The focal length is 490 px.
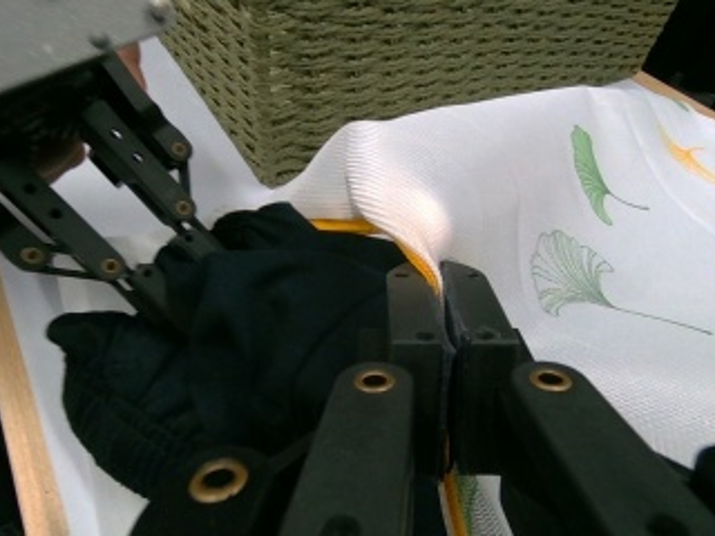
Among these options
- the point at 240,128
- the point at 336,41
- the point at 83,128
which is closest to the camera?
the point at 83,128

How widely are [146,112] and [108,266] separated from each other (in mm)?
56

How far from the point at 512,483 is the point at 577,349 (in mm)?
167

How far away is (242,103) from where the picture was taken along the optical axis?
0.947 feet

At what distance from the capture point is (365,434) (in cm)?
6.1

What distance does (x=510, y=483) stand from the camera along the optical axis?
0.075 meters

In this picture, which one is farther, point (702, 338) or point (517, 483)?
point (702, 338)

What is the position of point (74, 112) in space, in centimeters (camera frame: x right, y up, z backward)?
(-9.3, 5.2, -16.7)

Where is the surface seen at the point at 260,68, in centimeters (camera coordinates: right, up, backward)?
(-4.9, 10.1, -24.9)

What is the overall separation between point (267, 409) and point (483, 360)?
0.072m

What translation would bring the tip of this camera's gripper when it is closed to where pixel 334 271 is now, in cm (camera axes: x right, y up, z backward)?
(-2.3, 0.7, -4.1)

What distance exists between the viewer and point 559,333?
0.230 meters

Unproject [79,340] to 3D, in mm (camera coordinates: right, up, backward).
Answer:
(-96, -25, -174)

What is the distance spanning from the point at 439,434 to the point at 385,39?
25.1 centimetres

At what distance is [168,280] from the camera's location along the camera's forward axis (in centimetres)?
17.9

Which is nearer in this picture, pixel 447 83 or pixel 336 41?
pixel 336 41

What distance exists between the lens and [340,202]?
0.576ft

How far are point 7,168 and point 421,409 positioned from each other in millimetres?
150

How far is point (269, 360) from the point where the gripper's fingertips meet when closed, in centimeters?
4.8

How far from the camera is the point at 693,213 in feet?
0.994

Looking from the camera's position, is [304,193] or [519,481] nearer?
[519,481]

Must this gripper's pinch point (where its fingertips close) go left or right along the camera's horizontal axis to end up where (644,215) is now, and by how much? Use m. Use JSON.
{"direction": "right", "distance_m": 0.165}

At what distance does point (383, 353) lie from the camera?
3.44 inches

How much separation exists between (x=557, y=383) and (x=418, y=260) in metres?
0.057

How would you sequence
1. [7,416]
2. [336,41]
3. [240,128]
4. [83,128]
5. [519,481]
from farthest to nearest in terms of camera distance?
[240,128], [336,41], [7,416], [83,128], [519,481]

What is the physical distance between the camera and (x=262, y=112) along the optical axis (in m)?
0.266

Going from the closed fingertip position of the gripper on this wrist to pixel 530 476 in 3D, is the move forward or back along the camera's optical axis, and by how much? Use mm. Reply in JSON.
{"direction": "back", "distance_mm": 45}
